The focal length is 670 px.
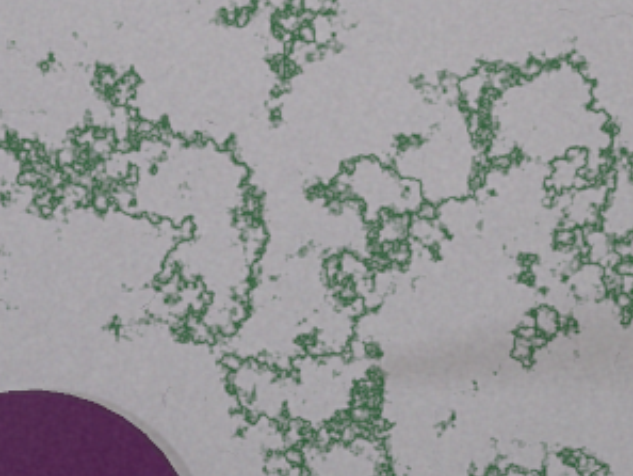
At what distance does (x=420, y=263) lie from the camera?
0.680 feet

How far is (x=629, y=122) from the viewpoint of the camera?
0.672 feet

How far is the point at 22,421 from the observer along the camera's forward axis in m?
0.20

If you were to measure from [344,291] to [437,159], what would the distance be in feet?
0.16

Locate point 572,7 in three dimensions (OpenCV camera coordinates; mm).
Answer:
(75, -68, 199)

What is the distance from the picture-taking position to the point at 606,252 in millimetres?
210

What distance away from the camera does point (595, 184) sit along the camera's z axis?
0.678 feet

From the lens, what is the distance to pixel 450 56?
19.9 centimetres

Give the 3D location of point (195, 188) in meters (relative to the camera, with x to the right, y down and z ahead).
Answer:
(-0.037, -0.015, 0.201)

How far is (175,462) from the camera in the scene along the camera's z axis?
21.2cm

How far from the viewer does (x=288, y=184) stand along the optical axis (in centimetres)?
20.2

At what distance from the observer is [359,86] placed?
0.653 feet

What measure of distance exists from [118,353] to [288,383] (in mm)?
54

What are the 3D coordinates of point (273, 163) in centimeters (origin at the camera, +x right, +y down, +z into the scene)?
(-1.3, -2.2, 20.1)
